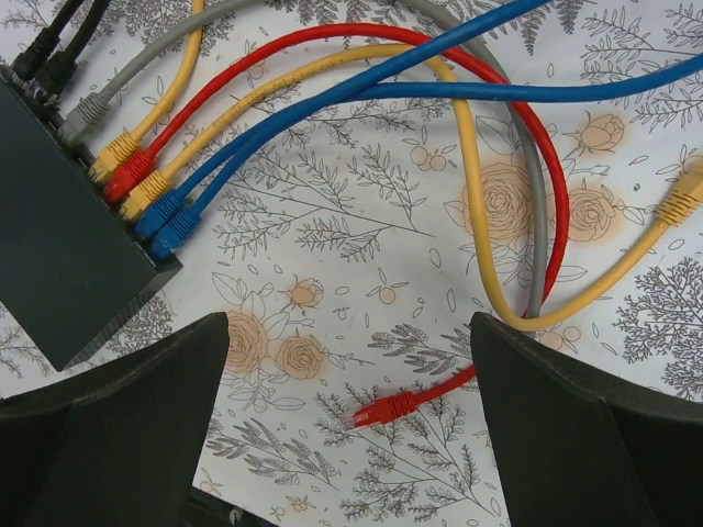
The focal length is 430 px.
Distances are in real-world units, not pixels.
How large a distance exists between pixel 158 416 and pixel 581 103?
0.222 meters

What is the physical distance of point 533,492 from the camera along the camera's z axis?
0.320 ft

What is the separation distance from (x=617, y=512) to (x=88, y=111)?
289 mm

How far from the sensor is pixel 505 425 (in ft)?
0.378

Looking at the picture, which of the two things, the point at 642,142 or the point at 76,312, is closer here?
the point at 642,142

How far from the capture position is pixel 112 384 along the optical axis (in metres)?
0.084

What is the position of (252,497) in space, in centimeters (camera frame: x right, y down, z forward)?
(-6.4, 14.8, 27.6)

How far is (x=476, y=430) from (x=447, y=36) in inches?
7.82

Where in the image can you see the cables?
(331,97)

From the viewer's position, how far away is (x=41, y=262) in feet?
0.829

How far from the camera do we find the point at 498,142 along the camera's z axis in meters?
0.217

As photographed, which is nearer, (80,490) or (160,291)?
(80,490)

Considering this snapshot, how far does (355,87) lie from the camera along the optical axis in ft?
0.628

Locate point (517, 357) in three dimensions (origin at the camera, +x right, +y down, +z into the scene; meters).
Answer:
(0.041, 0.022, 0.106)

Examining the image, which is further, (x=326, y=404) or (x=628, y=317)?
(x=326, y=404)

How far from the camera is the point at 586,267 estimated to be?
217 mm

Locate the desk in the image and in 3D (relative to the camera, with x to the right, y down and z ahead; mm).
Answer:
(331, 473), at (-13, 126, 262)

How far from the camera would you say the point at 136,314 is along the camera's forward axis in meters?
0.274

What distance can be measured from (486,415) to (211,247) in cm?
18.6
